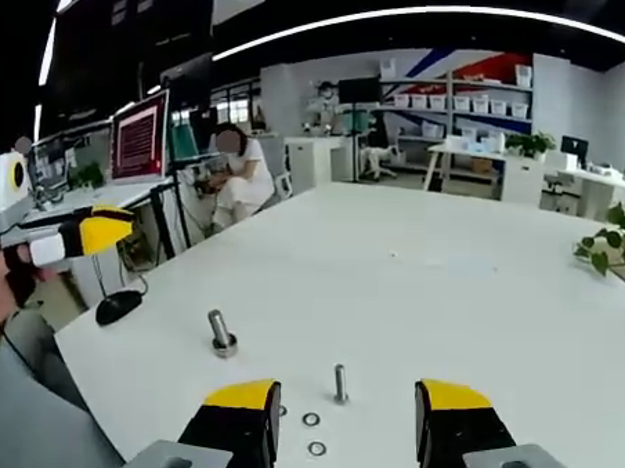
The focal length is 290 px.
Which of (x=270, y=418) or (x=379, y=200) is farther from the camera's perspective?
(x=379, y=200)

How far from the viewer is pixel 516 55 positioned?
12.339ft

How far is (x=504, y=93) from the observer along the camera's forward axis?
13.657ft

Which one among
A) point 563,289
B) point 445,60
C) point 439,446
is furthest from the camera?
point 445,60

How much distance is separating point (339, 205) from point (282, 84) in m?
6.20

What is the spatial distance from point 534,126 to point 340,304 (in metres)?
5.65

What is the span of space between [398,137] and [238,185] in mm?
4370

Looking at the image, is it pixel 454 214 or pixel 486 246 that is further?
pixel 454 214

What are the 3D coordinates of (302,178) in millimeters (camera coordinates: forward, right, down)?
(3994, -147, -766)

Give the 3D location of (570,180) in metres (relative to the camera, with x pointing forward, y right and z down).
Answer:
(3.264, 4.083, -0.977)

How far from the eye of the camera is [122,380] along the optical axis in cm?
32.3

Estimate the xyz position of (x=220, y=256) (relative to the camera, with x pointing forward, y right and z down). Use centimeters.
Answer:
(69.1, -22.6, 5.2)

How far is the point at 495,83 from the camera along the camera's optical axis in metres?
4.15

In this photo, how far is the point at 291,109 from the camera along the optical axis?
6.25 meters

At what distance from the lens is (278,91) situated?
6202mm

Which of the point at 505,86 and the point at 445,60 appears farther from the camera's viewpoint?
the point at 445,60

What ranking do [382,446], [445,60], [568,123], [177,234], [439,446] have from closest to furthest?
[439,446]
[382,446]
[177,234]
[568,123]
[445,60]

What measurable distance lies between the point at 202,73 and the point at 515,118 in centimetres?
517.9

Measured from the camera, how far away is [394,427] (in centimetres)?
25.4

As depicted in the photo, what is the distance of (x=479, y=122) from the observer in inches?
182.97

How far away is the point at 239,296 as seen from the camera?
0.52m

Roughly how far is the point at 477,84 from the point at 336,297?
5.85 metres

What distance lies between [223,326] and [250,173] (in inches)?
93.47
